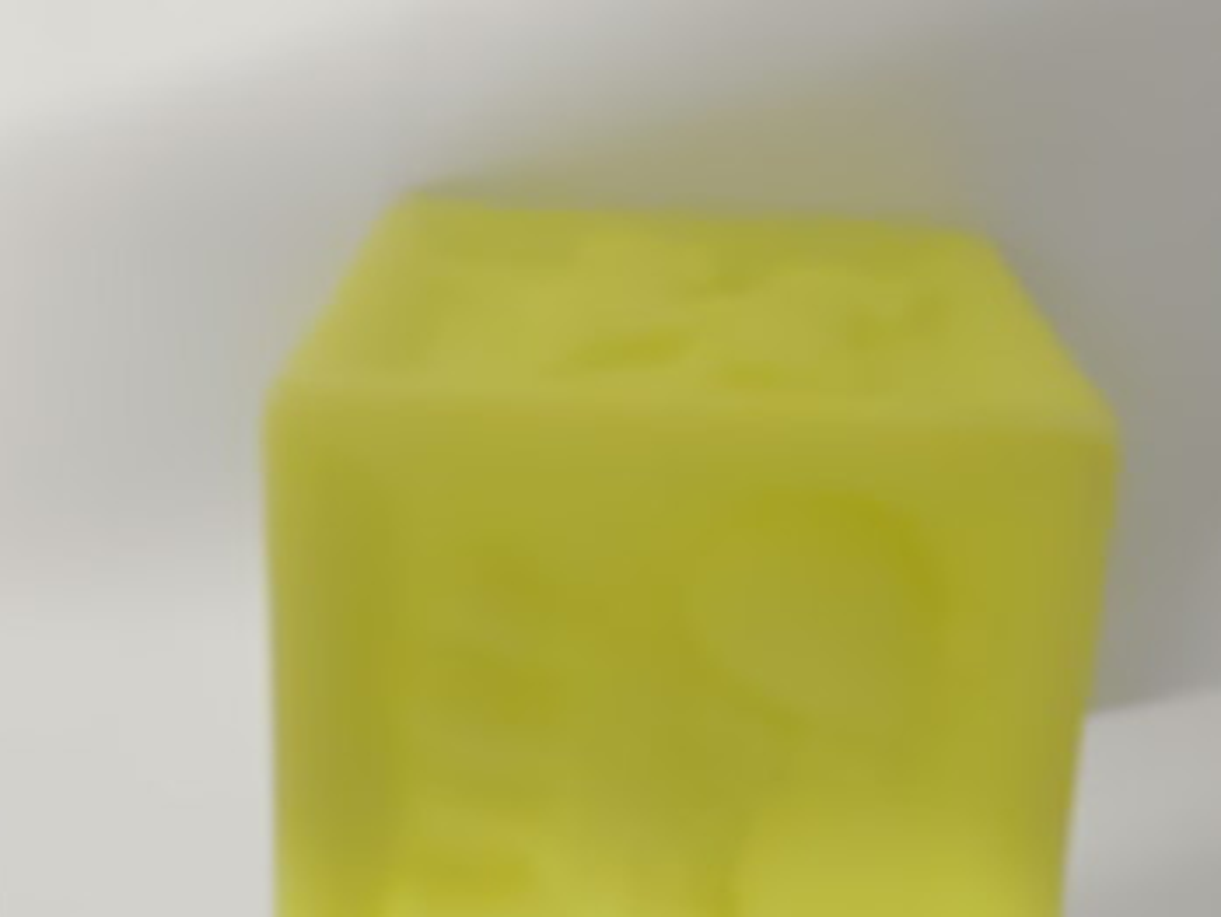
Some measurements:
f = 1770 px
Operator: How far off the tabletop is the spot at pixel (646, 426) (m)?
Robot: 0.051
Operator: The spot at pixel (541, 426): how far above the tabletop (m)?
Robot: 0.051
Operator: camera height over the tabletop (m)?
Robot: 0.156
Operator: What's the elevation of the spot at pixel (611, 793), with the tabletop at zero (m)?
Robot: 0.052
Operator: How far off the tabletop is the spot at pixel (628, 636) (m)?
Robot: 0.052
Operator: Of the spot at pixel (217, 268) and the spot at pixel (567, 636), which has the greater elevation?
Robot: spot at pixel (567, 636)
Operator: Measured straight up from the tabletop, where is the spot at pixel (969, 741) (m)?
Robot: 0.050
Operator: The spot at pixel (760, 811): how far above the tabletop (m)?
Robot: 0.051
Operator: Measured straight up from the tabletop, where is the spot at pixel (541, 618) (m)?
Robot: 0.052
